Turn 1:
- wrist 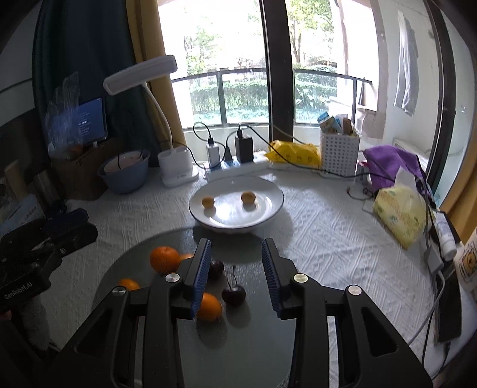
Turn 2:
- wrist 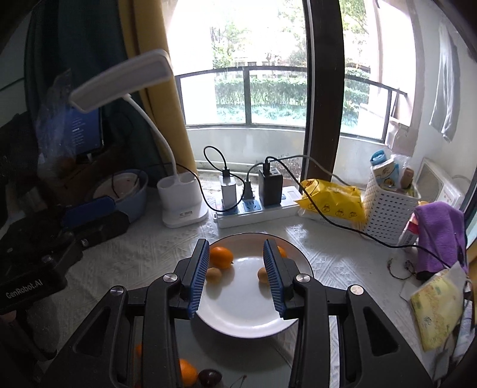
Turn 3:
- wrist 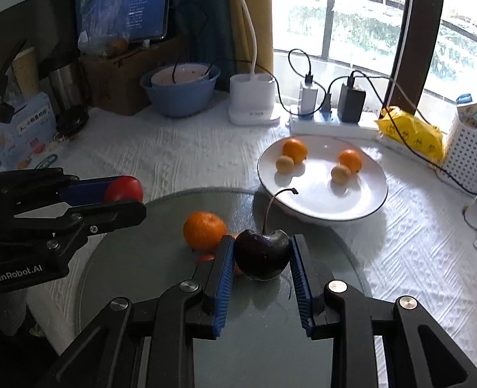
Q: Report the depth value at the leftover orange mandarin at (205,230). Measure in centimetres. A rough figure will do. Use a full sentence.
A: The z-distance from the camera to the leftover orange mandarin at (205,230) is 23 cm.
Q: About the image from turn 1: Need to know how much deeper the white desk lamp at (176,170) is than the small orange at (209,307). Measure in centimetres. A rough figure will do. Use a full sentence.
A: The depth gap between the small orange at (209,307) and the farther white desk lamp at (176,170) is 32 cm.
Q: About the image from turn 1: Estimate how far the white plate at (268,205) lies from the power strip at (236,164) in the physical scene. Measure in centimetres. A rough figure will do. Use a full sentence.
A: The actual distance between the power strip at (236,164) and the white plate at (268,205) is close to 18 cm.
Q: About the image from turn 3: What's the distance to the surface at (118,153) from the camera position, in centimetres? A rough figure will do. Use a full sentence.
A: The estimated depth of the surface at (118,153) from the camera is 38 cm.
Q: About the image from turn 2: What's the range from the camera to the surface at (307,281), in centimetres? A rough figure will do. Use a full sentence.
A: Looking through the camera, the surface at (307,281) is about 7 cm away.
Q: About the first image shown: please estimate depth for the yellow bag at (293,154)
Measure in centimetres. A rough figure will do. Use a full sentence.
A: The distance between the camera and the yellow bag at (293,154) comes out to 43 cm.
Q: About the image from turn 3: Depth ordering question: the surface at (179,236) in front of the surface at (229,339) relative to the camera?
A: No.
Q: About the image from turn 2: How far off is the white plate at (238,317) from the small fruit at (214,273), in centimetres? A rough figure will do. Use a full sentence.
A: The white plate at (238,317) lies at a distance from the small fruit at (214,273) of about 7 cm.
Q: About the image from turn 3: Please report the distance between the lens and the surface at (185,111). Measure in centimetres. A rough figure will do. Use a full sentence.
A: In camera coordinates, the surface at (185,111) has a depth of 44 cm.
